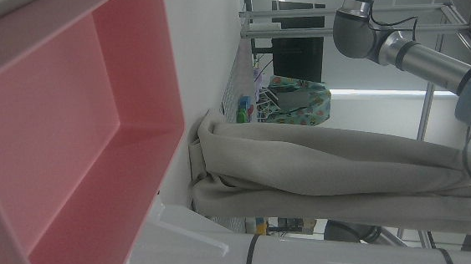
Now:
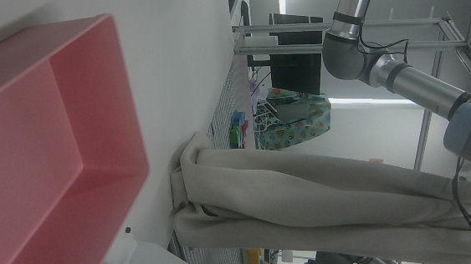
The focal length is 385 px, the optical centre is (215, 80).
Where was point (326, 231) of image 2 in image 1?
[341, 200]
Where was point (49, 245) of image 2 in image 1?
[97, 190]
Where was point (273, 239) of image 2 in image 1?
[290, 208]
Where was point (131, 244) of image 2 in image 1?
[159, 206]
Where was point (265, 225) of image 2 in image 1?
[282, 195]
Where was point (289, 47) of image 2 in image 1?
[293, 30]
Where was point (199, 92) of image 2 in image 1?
[212, 70]
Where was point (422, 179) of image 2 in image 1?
[434, 150]
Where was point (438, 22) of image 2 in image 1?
[440, 7]
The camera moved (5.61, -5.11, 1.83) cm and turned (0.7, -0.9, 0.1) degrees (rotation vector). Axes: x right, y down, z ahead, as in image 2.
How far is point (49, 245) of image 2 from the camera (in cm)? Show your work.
Match in image 1: (97, 190)
Lens distortion: small
Without the rotation = (97, 190) rotated by (-0.7, 0.9, -0.1) degrees = (103, 195)
Shift in x = 103 - 49 = 54 px
Pixels from centre = 103 - 215 = -112 px
Depth = (focal length * move right - pixels from centre * move ahead) / shift = (385 * 5.61 - (-112) * 1.83) / 54 = (2159.85 - (-204.96)) / 54 = 2364.81 / 54 = 43.8 cm
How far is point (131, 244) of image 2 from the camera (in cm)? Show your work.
Match in image 1: (159, 206)
Lens distortion: small
Without the rotation = (159, 206) rotated by (-0.7, 0.9, -0.1) degrees = (165, 211)
Shift in x = 165 - 131 = 34 px
Pixels from centre = 165 - 215 = -50 px
Depth = (focal length * move right - pixels from centre * move ahead) / shift = (385 * 5.61 - (-50) * 1.83) / 34 = (2159.85 - (-91.5)) / 34 = 2251.35 / 34 = 66.2 cm
